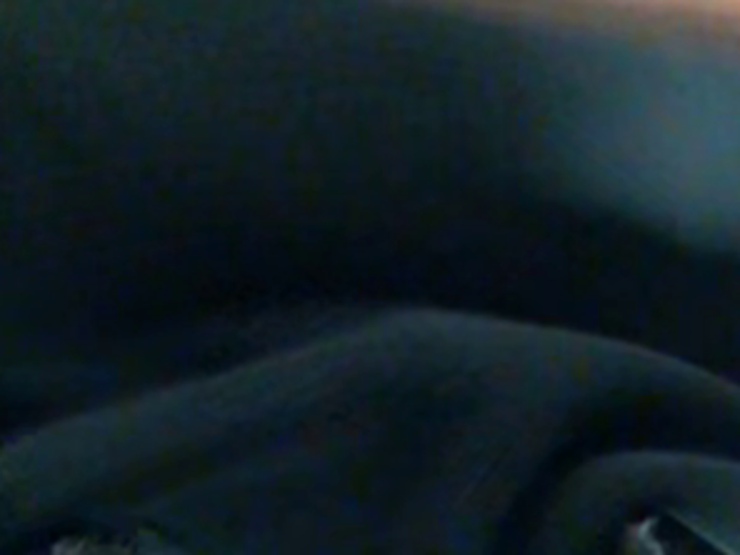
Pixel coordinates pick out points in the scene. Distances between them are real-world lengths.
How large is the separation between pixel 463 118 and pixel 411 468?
5.6 cm

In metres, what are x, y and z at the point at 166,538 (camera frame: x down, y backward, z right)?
(0.038, -0.119, -0.030)

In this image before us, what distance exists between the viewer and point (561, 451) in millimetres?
131

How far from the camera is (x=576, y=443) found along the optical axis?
0.132 meters

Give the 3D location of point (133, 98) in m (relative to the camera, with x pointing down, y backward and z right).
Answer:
(-0.025, -0.113, -0.033)

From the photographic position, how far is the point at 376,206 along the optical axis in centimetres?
12.6

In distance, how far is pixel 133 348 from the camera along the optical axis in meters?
0.115

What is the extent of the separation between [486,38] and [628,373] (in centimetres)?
6.0

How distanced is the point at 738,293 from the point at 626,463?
40 mm

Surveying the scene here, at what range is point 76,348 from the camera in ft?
0.370

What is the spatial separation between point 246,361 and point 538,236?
0.171 feet

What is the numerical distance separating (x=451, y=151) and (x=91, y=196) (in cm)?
5.5

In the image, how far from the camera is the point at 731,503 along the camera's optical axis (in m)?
0.131

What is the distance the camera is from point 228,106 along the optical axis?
0.118m

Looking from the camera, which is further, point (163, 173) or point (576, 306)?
point (576, 306)

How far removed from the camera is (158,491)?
11.7 cm

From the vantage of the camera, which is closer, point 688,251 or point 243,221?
point 243,221

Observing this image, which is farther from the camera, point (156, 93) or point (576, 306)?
point (576, 306)

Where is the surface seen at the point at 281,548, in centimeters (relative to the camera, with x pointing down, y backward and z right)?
(4.1, -12.4, -1.3)

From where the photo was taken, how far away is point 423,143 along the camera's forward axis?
0.419 feet
